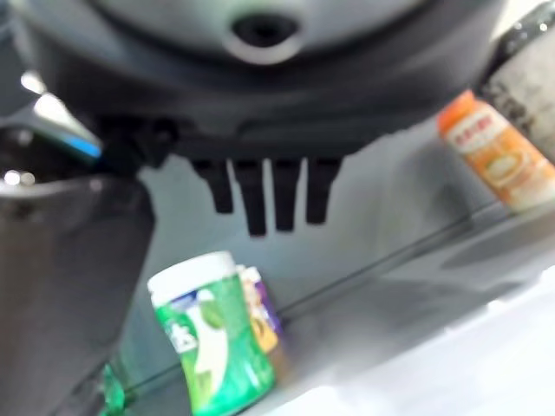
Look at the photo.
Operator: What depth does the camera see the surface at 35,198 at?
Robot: 50 millimeters
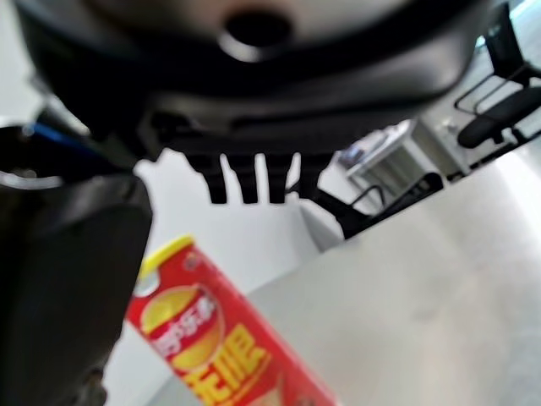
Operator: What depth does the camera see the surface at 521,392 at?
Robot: 126 millimeters
